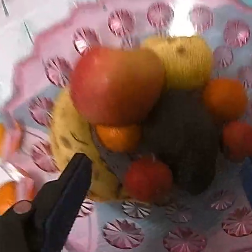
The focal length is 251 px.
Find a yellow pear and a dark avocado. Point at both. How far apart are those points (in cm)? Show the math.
Yellow pear: at (185, 62), depth ≈ 19.6 cm
Dark avocado: at (185, 139), depth ≈ 18.0 cm
Gap across the image ≈ 5.8 cm
Depth gap = 19.6 - 18.0 = 1.6 cm
Distance = √(gap across the image² + depth gap²) = √(5.8² + 1.6²) = 6.0 cm
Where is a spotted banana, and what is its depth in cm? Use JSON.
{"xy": [71, 139], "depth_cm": 17.1}
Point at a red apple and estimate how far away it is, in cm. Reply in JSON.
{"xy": [116, 86], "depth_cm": 15.7}
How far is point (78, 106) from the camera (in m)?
0.164
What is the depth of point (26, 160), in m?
0.161
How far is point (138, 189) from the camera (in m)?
0.161
